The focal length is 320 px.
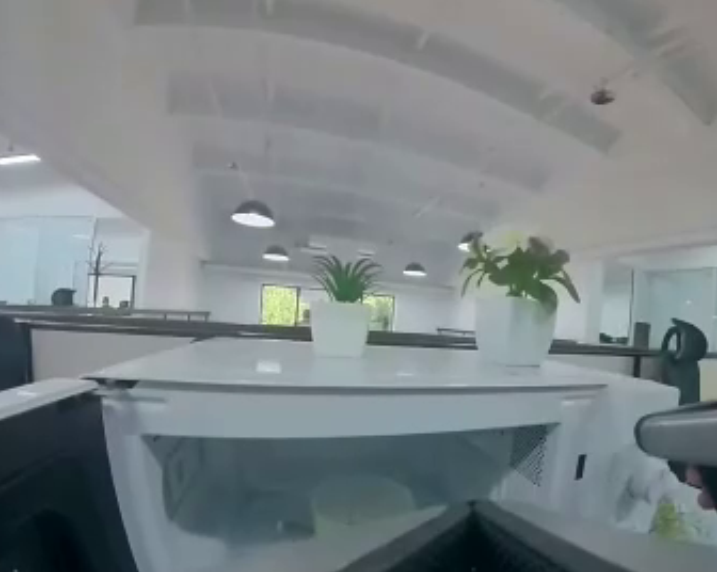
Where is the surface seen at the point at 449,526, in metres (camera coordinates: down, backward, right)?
(0.071, -0.076, 0.023)

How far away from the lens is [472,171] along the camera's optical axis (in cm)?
395.1

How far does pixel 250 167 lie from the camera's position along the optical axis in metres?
4.615

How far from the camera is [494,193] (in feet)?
13.888

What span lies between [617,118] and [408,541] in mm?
3906

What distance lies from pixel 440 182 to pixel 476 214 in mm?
785

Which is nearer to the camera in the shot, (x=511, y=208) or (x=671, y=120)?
(x=671, y=120)

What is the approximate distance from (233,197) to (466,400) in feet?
18.457

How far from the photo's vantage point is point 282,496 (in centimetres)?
38.2

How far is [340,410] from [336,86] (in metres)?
3.785

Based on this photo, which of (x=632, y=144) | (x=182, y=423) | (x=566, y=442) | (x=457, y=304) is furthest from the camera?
(x=457, y=304)

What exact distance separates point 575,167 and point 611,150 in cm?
51.6

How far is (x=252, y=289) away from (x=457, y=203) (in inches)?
139.66

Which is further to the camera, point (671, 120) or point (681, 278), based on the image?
point (681, 278)

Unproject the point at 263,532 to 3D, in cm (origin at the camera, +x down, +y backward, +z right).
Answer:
(26.0, -30.4, -12.2)

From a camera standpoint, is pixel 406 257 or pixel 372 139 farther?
pixel 406 257

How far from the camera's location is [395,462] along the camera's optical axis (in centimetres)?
43.5

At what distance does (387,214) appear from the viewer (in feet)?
16.621

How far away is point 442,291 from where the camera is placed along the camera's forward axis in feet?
16.949

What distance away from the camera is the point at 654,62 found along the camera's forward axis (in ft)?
5.431

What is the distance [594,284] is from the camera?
355.0cm

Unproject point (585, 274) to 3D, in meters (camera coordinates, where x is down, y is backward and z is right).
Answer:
(-0.256, -3.670, 3.048)

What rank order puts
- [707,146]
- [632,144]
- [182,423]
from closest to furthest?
1. [182,423]
2. [707,146]
3. [632,144]
